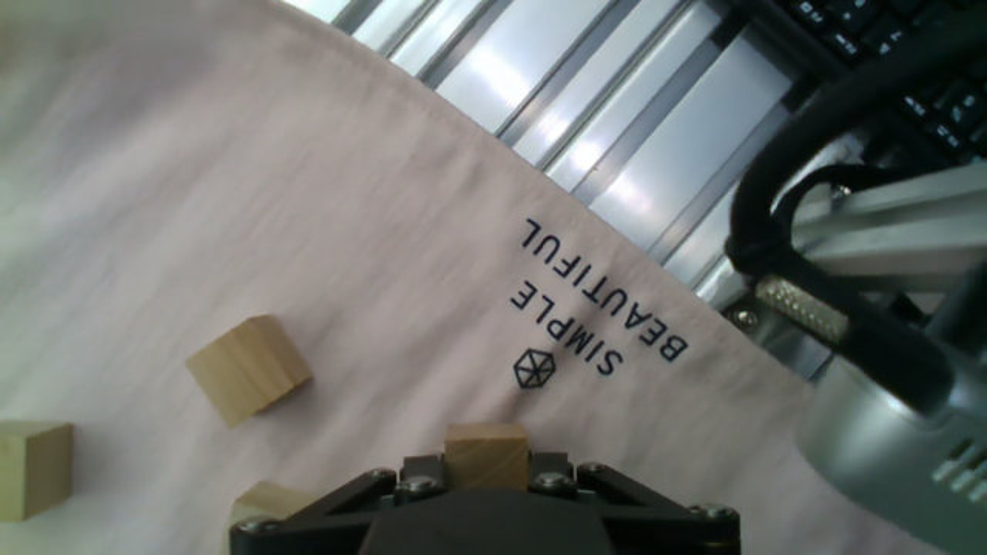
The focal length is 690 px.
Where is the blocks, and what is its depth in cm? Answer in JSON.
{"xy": [247, 370], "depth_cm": 25.3}
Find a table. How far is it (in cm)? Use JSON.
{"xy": [586, 107], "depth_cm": 28.9}
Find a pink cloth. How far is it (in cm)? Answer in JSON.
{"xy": [309, 184], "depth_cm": 28.2}
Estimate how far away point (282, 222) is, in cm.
28.2
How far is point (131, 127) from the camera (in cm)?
28.1
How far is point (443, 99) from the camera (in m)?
0.28
